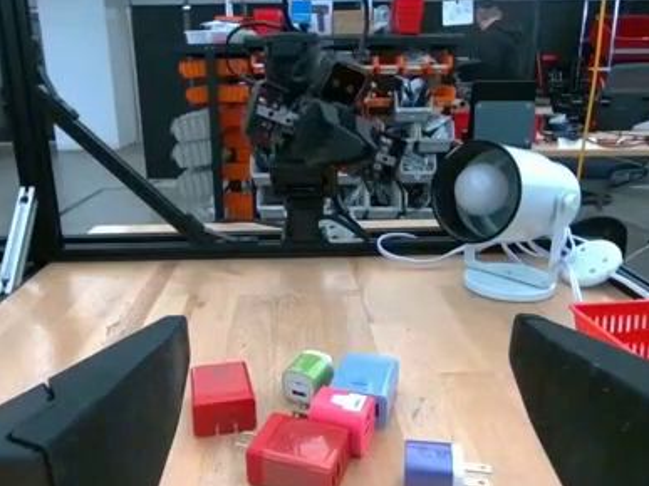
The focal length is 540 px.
From the camera's angle, does the blue block @ (366, 374) head right if it's pushed at the red plug block @ (220, 386)?
[A] no [B] yes

A

Of the red plug block @ (220, 386) and the blue block @ (366, 374), how many sit further left in the photo than the blue block @ (366, 374): one or none?
[A] one [B] none

A

